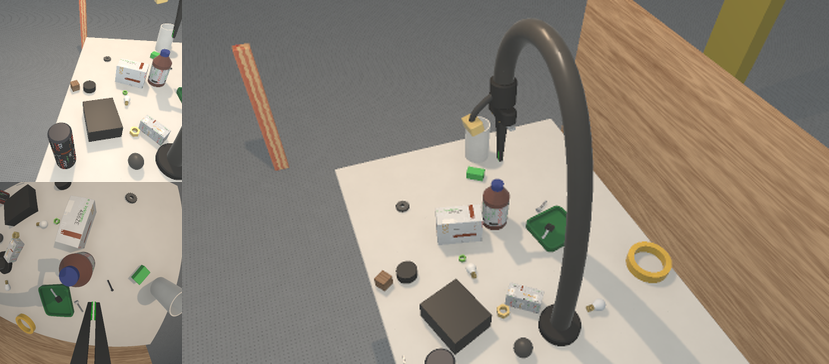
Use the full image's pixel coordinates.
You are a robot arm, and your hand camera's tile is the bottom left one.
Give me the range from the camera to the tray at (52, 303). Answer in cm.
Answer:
31.9 cm
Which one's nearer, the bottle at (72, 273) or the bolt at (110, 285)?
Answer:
the bottle
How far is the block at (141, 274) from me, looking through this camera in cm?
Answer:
24.6 cm
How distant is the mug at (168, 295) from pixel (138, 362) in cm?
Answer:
36.5 cm
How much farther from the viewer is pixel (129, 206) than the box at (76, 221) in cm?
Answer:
4.6 cm
